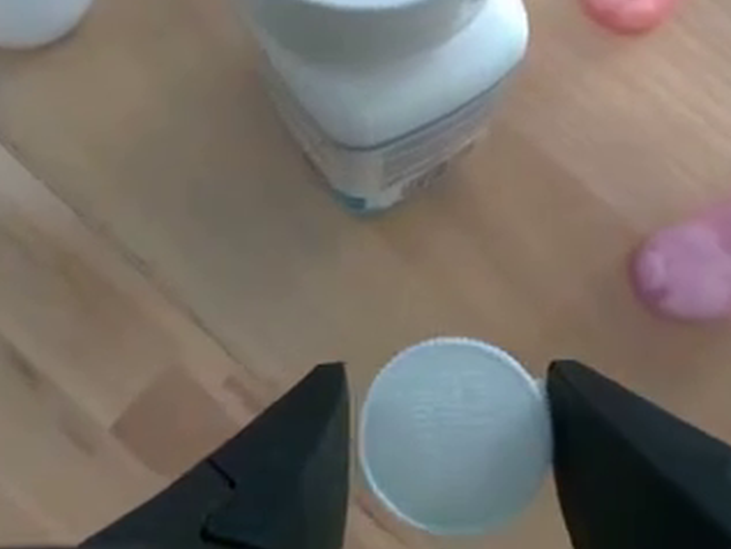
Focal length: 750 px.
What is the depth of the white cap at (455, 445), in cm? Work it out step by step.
Real span ≈ 2.7 cm
Edge pixels: (455, 337), (455, 536)
Apparent span = 536 - 337 = 199 px
Distance = focal length · real span / apparent span = 750 · 2.7 / 199 = 10.2 cm
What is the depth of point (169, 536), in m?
0.060
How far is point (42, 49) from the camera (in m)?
0.168
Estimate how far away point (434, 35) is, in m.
0.097
